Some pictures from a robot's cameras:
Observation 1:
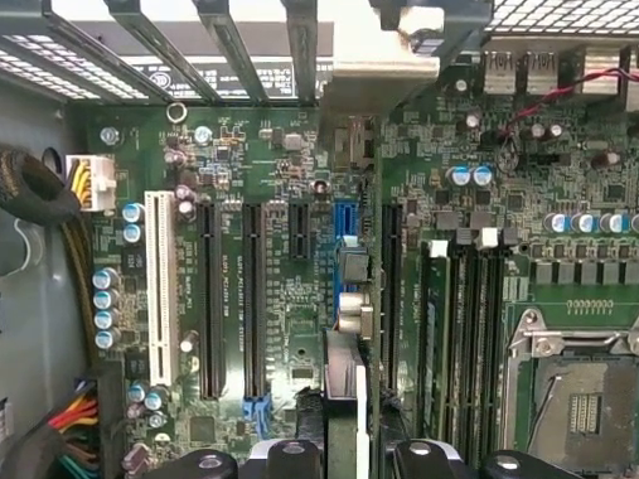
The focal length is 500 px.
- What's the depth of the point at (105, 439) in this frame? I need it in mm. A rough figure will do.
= 211
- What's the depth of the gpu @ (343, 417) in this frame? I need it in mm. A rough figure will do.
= 128
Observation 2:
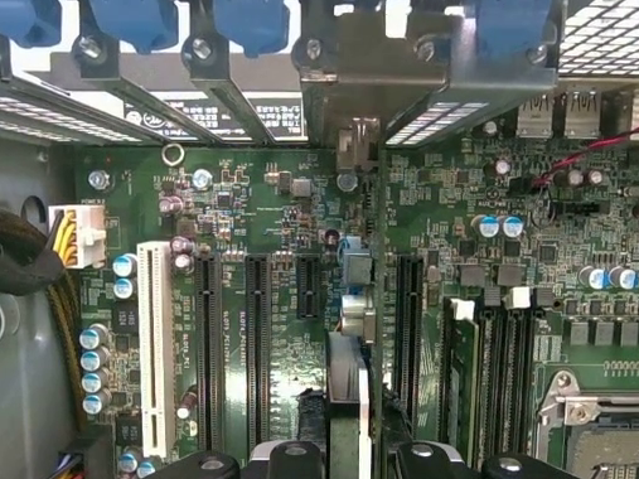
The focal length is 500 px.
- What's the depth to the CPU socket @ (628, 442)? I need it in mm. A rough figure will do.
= 208
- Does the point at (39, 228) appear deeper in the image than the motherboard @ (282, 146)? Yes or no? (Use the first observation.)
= No.
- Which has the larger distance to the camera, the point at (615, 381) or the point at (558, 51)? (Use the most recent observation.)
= point at (615, 381)
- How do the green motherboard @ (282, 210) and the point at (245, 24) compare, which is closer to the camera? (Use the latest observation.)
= point at (245, 24)
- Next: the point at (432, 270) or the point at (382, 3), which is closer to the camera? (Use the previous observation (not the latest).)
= point at (382, 3)
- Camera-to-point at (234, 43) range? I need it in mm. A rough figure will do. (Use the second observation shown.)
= 84
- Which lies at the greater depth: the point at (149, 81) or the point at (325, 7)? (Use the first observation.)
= point at (149, 81)
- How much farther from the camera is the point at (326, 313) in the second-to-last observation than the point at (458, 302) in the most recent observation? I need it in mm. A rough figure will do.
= 40
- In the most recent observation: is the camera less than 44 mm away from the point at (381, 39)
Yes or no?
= No.
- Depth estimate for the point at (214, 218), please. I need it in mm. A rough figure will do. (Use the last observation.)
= 202
